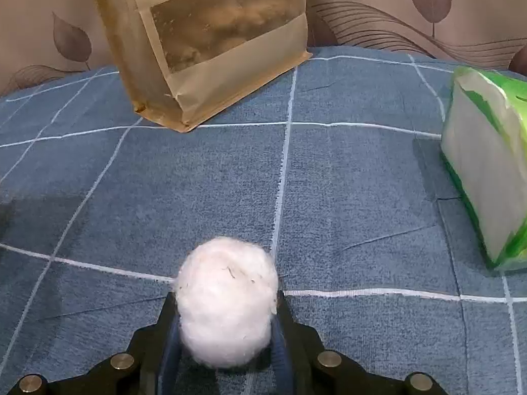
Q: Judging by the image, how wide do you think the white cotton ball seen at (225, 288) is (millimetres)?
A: Probably around 33 mm.
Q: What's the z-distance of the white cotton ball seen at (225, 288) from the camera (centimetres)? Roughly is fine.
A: 10 cm or so.
